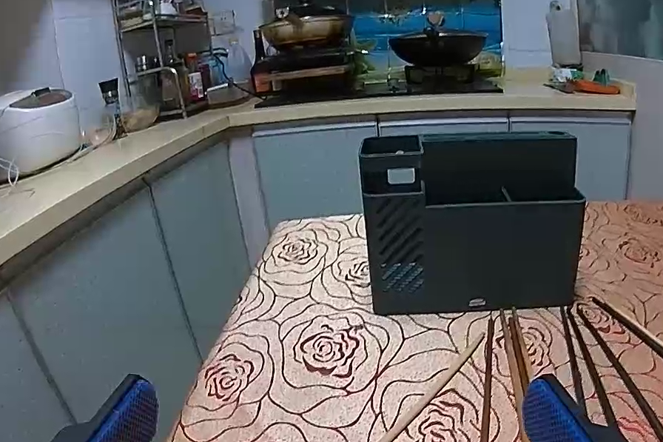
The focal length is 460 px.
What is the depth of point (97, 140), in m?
1.132
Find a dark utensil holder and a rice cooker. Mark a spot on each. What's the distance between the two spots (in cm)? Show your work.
Dark utensil holder: at (475, 222), depth ≈ 39.6 cm
Rice cooker: at (31, 129), depth ≈ 87.8 cm
Difference across the image ≈ 89.0 cm
Depth difference = 87.8 − 39.6 = 48.2 cm
Straight-line distance = √(difference across the image² + depth difference²) = √(89.0² + 48.2²) = 101.2 cm
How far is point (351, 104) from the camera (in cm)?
121.3
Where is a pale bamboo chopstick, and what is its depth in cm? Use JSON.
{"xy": [409, 416], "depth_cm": 32.5}
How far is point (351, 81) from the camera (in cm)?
140.2
